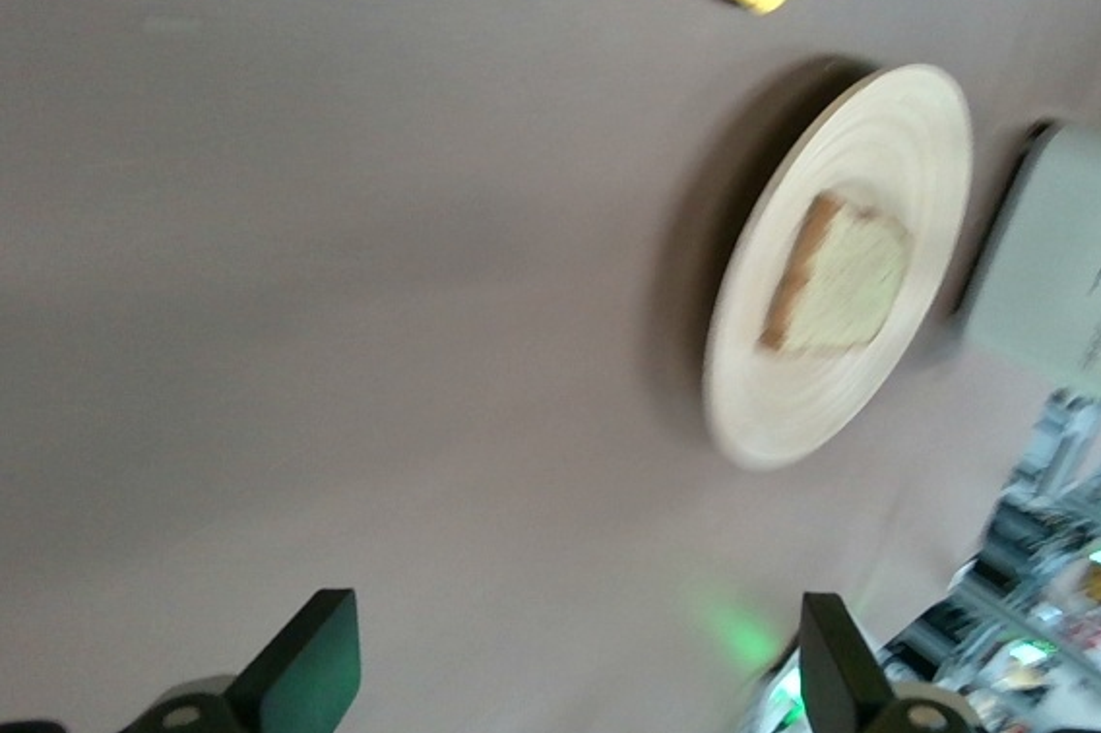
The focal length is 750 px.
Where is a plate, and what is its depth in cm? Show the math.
Pixel: (888, 148)
Opposite edges: (733, 461), (941, 71)
Size in the image = √((941 - 733)² + (461 - 71)²) = 442 px
Actual size ≈ 29.6 cm
Depth = focal length · actual size / size in the image = 750 · 29.6 / 442 = 50.2 cm
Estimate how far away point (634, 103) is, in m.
0.38
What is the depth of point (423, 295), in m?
0.34
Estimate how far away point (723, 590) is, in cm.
71.9
